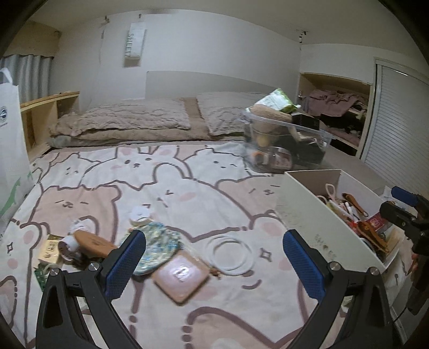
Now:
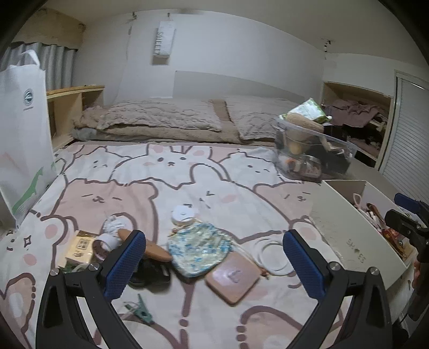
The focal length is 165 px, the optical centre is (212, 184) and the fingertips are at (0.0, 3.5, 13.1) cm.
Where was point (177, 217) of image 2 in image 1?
[134, 217]
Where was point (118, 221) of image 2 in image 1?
[80, 224]
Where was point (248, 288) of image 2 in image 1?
[194, 287]
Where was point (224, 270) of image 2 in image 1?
[170, 268]
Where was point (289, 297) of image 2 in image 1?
[242, 298]
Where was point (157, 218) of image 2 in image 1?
[117, 220]
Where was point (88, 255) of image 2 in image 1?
[55, 256]
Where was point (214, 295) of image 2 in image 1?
[161, 294]
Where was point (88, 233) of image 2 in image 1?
[56, 236]
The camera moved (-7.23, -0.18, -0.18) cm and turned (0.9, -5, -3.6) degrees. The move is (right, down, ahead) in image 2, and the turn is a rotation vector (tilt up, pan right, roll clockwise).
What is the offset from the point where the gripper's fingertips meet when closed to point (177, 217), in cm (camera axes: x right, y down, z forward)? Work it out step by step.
Same point in image 1: (134, 217)
Lens distortion: too large to triangulate
Depth ≈ 34.0 cm
Right of the camera ≈ -7.4 cm
Down from the camera ≈ 7.0 cm
Offset = (right, down, depth) - fingertips = (-7.4, 7.0, 34.0) - (0.0, 3.5, 13.1) = (-7.4, 3.5, 20.9) cm
If I closed now, would that point be between the fingertips? no
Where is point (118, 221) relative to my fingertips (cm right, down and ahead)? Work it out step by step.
Same point in image 1: (80, 224)
Lens distortion: too large to triangulate
Depth ≈ 27.4 cm
Right of the camera ≈ -18.2 cm
Down from the camera ≈ 7.2 cm
Offset = (right, down, depth) - fingertips = (-18.2, 7.2, 27.4) - (0.0, 3.5, 13.1) = (-18.2, 3.7, 14.3) cm
If I closed now, would that point be between the fingertips? no
